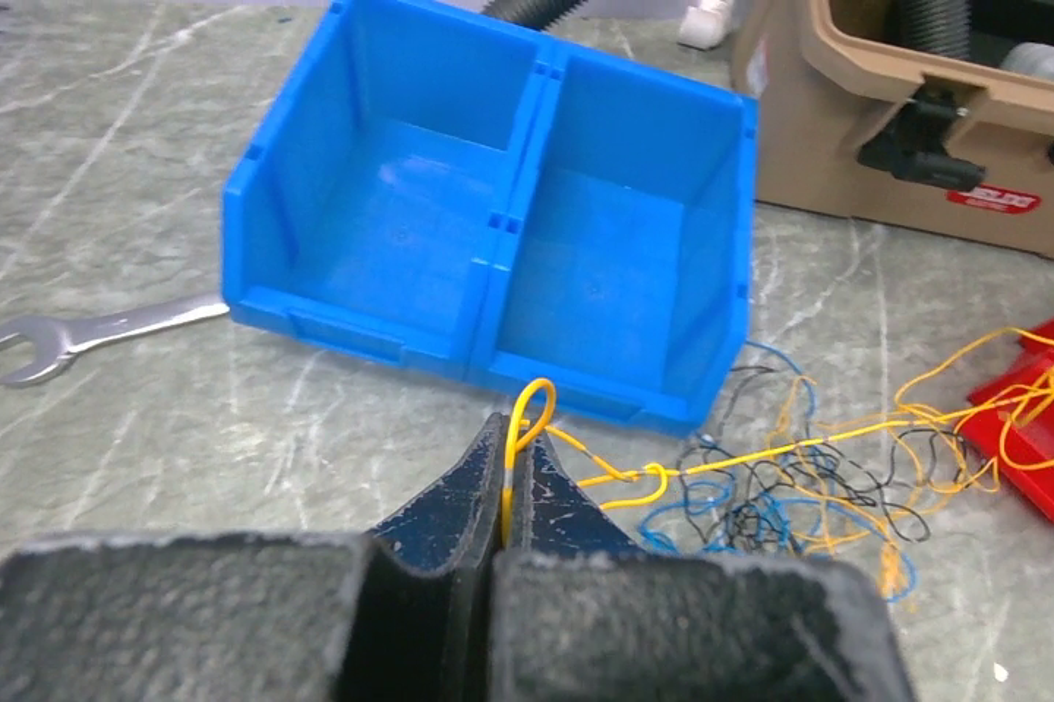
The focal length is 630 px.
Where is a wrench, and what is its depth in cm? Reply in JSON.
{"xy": [62, 337], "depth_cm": 40.8}
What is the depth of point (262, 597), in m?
0.032
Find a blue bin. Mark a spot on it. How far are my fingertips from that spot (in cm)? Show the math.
Where the fingertips would meet: pixel (519, 429), depth ≈ 14.9 cm
Blue bin: pixel (432, 244), depth ≈ 48.1 cm
Ahead = object depth - fingertip depth = 48.1 - 14.9 = 33.2 cm
Right of the fingertips ≈ -8.0 cm
Down from the fingertips ≈ -10.1 cm
Total distance = √(ahead² + right² + down²) = √(33.2² + (-8.0)² + (-10.1)²) = 35.6 cm
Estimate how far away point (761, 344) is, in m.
0.499
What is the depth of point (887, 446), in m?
0.478
